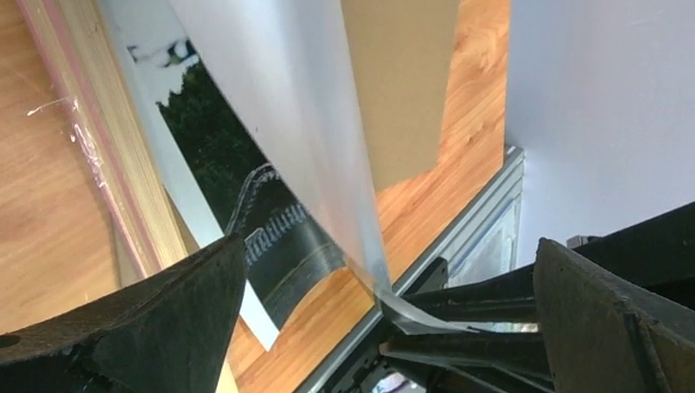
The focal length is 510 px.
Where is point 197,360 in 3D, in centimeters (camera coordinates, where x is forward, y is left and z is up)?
(11.5, 3.3, -3.6)

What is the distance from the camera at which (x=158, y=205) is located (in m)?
0.25

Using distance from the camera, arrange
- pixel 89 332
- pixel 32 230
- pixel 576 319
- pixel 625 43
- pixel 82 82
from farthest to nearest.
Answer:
1. pixel 625 43
2. pixel 32 230
3. pixel 82 82
4. pixel 576 319
5. pixel 89 332

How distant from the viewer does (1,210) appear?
0.723ft

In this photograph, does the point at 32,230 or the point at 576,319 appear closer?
the point at 576,319

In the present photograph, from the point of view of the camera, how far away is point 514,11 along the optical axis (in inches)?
22.72

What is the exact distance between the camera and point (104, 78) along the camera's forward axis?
0.21 m

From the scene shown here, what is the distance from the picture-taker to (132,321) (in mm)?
88

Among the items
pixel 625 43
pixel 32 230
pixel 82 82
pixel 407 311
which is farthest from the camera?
pixel 625 43

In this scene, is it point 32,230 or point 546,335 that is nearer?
point 546,335

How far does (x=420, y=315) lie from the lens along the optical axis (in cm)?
17.9

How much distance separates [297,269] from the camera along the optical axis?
0.38 m

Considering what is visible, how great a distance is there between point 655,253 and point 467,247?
0.49 m

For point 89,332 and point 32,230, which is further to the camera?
point 32,230

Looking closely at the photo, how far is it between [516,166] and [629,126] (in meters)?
0.16

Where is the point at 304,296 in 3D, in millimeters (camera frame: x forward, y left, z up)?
(404, 32, -78)

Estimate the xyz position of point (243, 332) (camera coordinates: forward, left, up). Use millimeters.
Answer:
(362, 71, -93)

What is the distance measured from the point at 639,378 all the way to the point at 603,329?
0.01 metres

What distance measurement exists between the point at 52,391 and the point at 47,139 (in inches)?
7.31

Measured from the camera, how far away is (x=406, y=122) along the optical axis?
0.43 meters

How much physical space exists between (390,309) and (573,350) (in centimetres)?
8.3

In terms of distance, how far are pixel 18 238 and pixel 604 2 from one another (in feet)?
1.77

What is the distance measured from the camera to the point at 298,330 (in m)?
0.41
